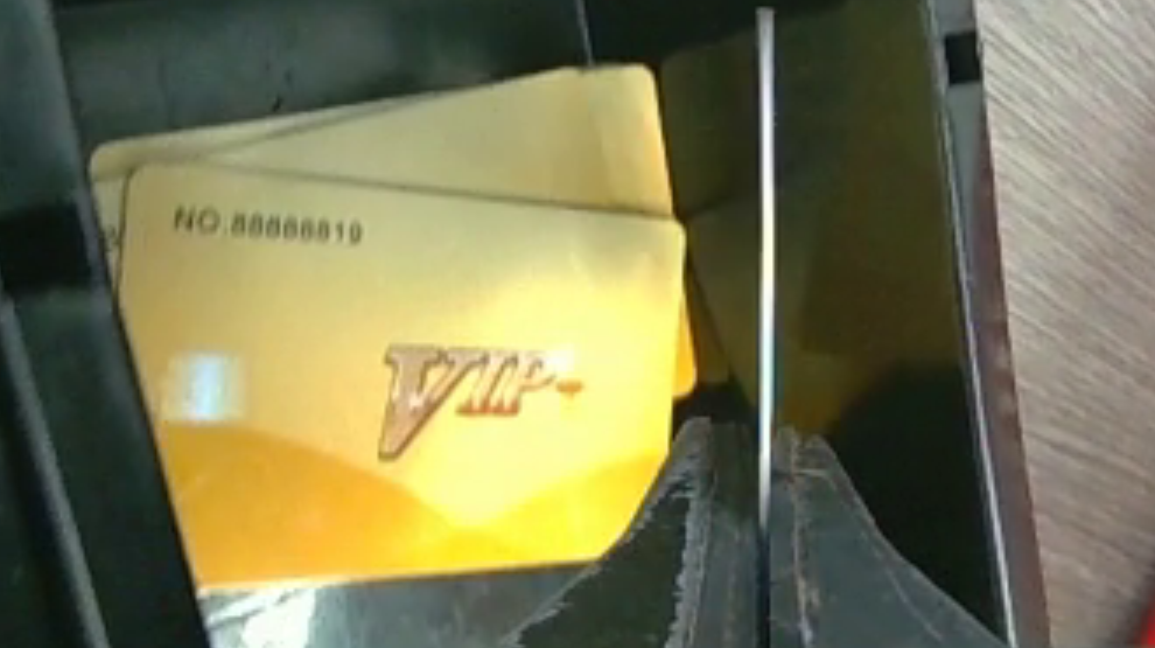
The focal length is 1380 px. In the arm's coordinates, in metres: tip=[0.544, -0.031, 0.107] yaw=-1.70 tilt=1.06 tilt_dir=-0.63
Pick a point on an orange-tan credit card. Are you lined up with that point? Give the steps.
Orange-tan credit card: at (400, 383)
Going straight down, the gripper lands at: (465, 411)
Offset right in the image ≈ -0.010 m
Offset up in the image ≈ 0.004 m
Image right, in the arm's axes = (cos(yaw), sin(yaw)) = (cos(-1.70), sin(-1.70)) = (-0.129, -0.992)
Image up, in the arm's axes = (-sin(yaw), cos(yaw)) = (0.992, -0.129)
Move = offset right × image right + offset up × image up = -0.010 × (-0.129, -0.992) + 0.004 × (0.992, -0.129) = (0.005, 0.009) m
Target = tip + move = (0.544, -0.031) + (0.005, 0.009) = (0.549, -0.022) m
Length of the move = √(0.005² + 0.009²) = 0.010 m
Lined up (within 0.02 m)? 0.010 < 0.02, so yes
